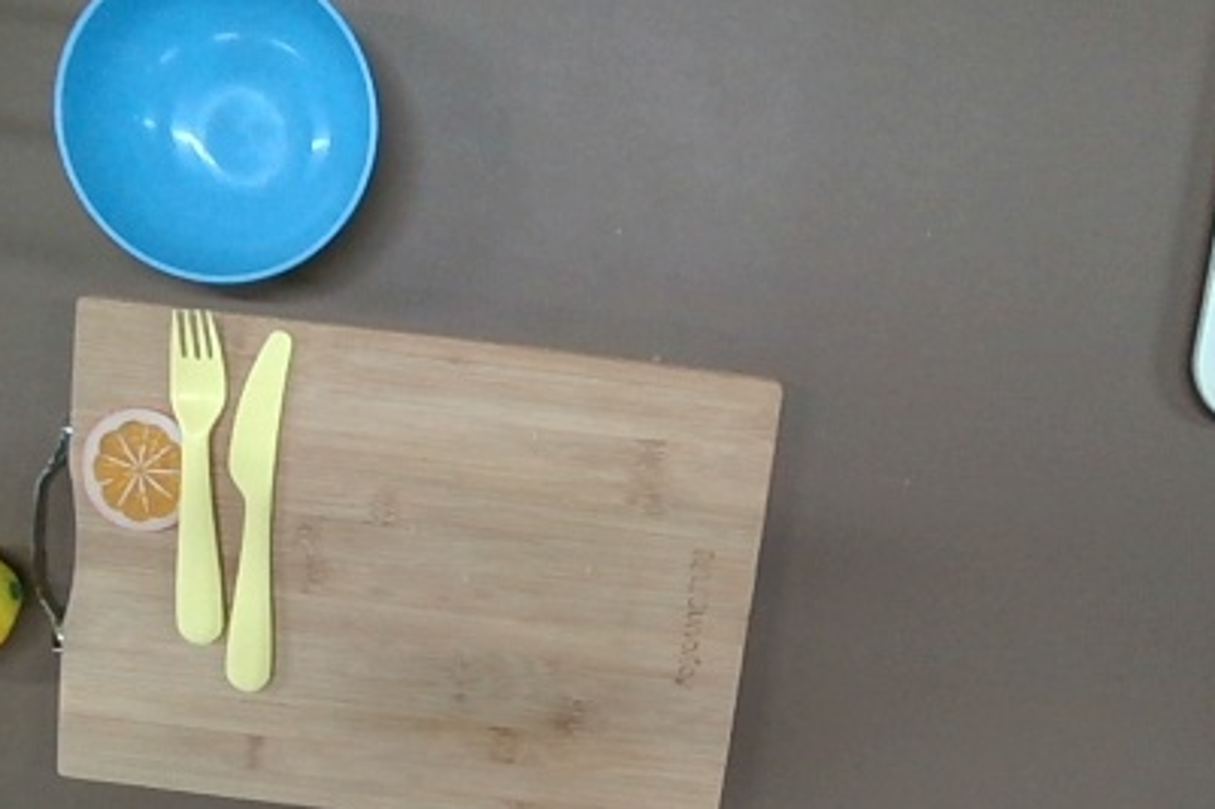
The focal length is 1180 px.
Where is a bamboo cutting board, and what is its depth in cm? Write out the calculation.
Pixel: (522, 531)
Endpoints: (78, 537), (746, 616)
Size in pixels = √((746 − 78)² + (616 − 537)²) = 673 px
Real size ≈ 32.4 cm
Depth = focal length × real size / size in pixels = 1180 × 32.4 / 673 = 56.8 cm
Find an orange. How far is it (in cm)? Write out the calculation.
Pixel: (131, 449)
Endpoints: (131, 410), (131, 528)
Size in pixels = 528 − 410 = 118 px
Real size ≈ 5.6 cm
Depth = focal length × real size / size in pixels = 1180 × 5.6 / 118 = 56.0 cm
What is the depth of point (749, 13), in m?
0.536
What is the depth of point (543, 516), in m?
0.563
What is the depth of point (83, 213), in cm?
55.0
